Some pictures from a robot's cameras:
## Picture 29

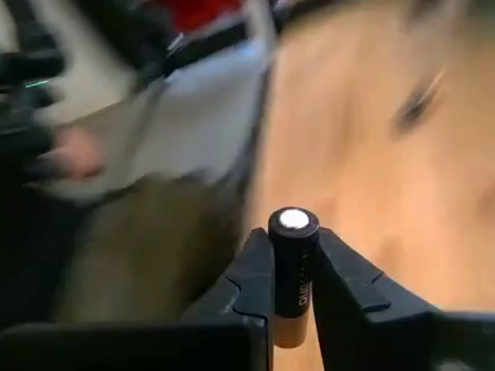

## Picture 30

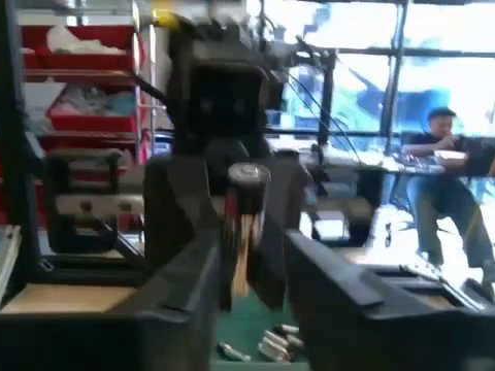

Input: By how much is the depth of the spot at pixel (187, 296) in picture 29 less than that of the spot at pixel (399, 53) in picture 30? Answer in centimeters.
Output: 286.7 centimeters
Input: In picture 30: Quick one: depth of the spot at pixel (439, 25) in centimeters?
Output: 319.8 centimeters
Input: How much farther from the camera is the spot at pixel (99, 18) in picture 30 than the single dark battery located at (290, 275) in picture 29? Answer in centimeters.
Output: 211.3 centimeters
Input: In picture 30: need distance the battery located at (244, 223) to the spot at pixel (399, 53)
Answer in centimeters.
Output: 370.6 centimeters
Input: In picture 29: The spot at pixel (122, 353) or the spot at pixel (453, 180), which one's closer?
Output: the spot at pixel (122, 353)
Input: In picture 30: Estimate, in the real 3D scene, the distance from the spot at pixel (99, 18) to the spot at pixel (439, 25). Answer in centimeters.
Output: 295.6 centimeters
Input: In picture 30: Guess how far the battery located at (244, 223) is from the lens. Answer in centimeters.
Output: 12.3 centimeters
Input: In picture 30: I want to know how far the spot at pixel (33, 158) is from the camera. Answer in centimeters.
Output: 50.5 centimeters
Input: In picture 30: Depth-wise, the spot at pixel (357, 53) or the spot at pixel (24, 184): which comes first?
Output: the spot at pixel (24, 184)
